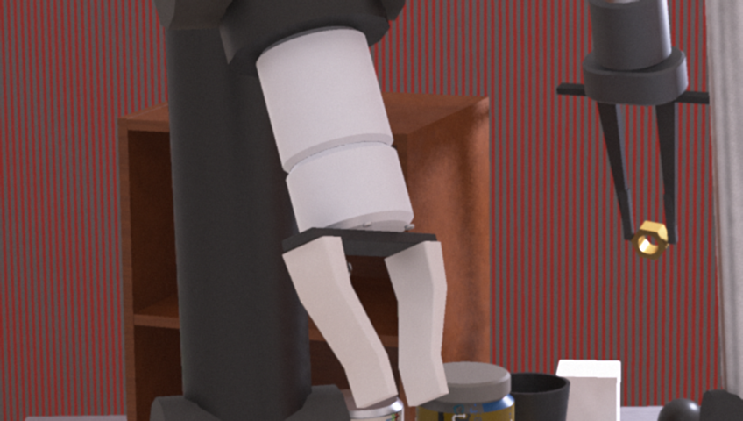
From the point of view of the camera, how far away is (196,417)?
174.1 cm

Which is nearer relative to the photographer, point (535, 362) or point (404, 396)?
point (404, 396)

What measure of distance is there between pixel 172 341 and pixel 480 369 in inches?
11.85

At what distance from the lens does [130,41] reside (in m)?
4.970

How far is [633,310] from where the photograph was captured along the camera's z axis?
4796mm

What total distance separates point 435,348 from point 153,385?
76.5 cm

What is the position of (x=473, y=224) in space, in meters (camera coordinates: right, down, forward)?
(0.077, 0.010, 2.087)

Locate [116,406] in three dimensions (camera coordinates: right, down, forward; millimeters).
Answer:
(-472, 363, 5119)

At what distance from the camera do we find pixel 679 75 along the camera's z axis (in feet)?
6.852

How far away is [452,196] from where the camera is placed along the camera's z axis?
6.691 ft

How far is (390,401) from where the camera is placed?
6.333ft

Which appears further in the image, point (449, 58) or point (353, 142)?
point (449, 58)

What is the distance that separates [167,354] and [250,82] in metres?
0.433

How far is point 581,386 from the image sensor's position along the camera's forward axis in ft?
7.453

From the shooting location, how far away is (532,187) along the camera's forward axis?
189.20 inches

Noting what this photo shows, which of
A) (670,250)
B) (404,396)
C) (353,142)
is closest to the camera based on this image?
(353,142)

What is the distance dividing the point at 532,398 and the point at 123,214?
33.5 centimetres
